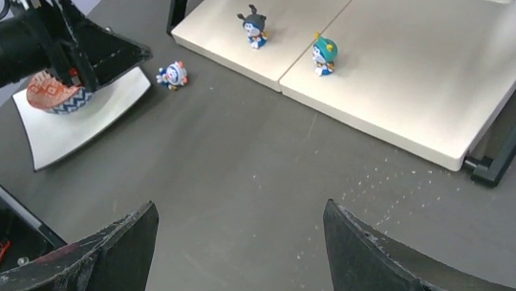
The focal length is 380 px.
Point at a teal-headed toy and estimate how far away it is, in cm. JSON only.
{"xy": [324, 48], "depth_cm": 42.4}
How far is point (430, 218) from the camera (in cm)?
36.1
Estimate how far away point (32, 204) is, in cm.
54.3
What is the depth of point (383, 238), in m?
0.105
